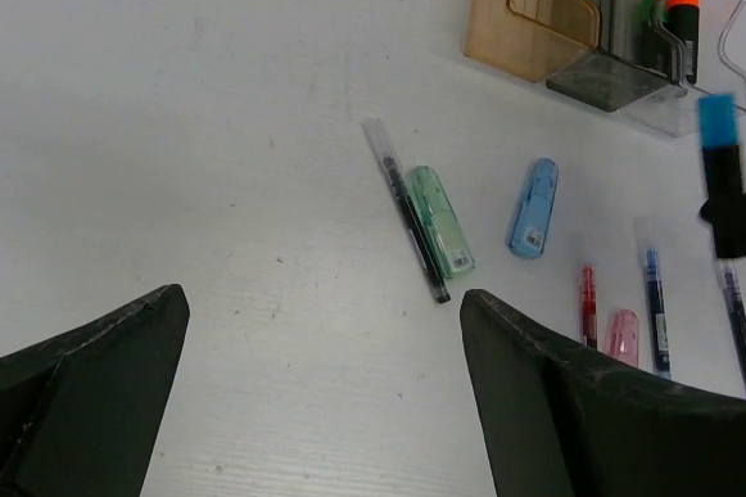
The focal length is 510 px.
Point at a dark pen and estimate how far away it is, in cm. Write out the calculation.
Position in the image: (373, 127)
Opposite edges: (370, 118), (446, 301)
Apparent span = √((446 − 370)² + (301 − 118)²) = 198 px
Real span ≈ 14.4 cm
Distance = focal length × real span ÷ apparent span = 510 × 14.4 ÷ 198 = 37.1 cm
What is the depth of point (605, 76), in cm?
39.6
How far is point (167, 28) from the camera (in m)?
0.34
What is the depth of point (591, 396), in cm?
7.3
